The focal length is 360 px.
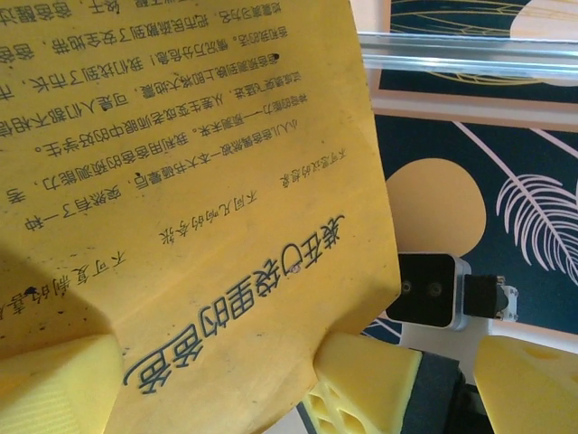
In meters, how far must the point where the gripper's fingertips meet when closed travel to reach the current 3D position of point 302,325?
0.036

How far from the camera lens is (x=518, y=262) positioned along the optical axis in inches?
22.77

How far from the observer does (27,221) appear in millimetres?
77

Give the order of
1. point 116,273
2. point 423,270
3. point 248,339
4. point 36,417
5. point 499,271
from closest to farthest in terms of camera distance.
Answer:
point 36,417
point 116,273
point 248,339
point 423,270
point 499,271

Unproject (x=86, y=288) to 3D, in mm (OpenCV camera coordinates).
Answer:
(-48, 17, 85)

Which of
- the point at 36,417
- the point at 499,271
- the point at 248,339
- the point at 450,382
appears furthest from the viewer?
the point at 499,271

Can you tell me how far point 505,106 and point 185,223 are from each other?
631 mm

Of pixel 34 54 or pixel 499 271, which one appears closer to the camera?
pixel 34 54

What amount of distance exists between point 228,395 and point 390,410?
0.182 ft

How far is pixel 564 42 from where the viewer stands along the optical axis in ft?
1.687

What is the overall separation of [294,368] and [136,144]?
0.092m

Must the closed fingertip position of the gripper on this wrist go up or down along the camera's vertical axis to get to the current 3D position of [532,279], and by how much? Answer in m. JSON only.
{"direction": "down", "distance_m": 0.064}

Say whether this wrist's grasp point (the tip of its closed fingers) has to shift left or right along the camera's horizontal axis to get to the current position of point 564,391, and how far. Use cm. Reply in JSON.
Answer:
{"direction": "right", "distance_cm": 4.8}

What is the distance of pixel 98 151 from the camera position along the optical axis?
3.34 inches

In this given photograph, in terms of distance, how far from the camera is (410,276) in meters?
0.210

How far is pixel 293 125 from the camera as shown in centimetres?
12.1

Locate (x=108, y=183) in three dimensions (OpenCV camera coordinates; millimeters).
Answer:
(-43, -9, 87)

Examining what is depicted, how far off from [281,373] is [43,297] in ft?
0.258

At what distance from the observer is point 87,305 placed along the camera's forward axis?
0.279 feet

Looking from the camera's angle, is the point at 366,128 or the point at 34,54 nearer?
the point at 34,54

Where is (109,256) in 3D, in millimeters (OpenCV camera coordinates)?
(-44, 9, 88)

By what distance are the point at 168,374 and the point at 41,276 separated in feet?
0.138

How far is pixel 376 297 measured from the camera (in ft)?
0.514

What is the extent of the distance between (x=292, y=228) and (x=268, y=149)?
2.8 cm

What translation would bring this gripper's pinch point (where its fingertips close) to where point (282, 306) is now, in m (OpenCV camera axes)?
(-0.003, -0.004, 0.029)

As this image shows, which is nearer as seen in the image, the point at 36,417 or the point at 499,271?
the point at 36,417

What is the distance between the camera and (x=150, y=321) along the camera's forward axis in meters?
0.094
